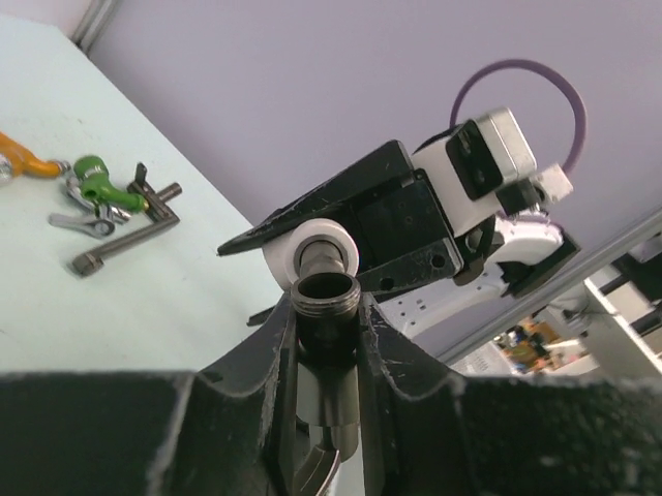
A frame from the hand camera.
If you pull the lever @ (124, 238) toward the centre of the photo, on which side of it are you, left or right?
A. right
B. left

A

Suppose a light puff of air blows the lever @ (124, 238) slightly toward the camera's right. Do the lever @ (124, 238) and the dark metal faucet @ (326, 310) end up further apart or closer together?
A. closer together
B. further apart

A

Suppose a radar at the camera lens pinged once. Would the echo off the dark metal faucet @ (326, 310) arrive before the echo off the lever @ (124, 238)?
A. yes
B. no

A

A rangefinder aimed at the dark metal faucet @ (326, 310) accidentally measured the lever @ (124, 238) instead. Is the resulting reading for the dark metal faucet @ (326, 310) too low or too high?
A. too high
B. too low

A

